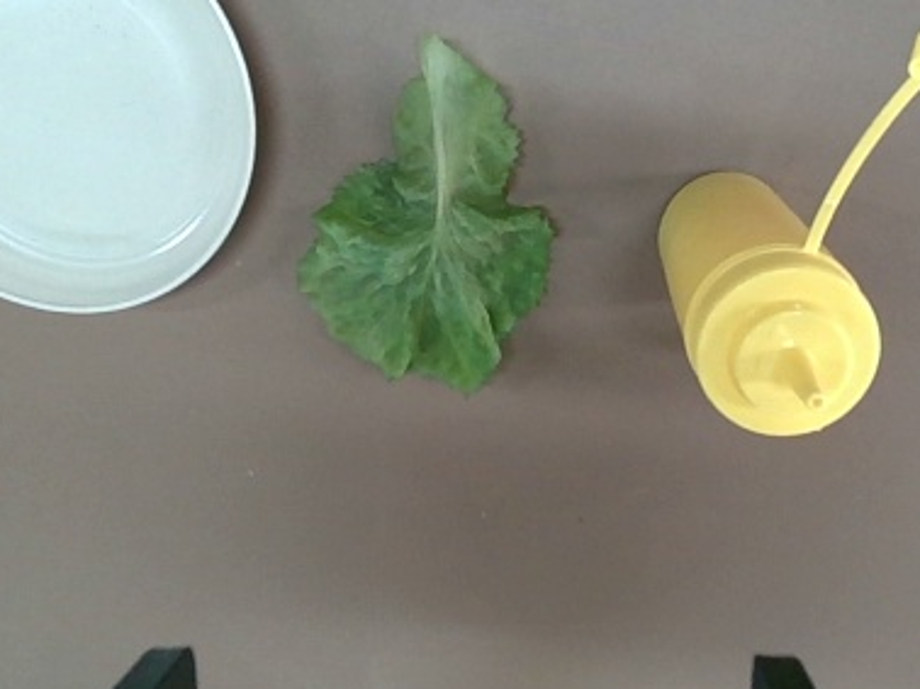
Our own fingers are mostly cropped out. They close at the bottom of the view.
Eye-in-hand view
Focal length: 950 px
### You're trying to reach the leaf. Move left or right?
To grasp the leaf, the jaws have to slide left.

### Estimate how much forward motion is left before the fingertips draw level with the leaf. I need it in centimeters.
Depth-wise, along the approach, the leaf lies in front of the fingers by 30.7 centimetres.

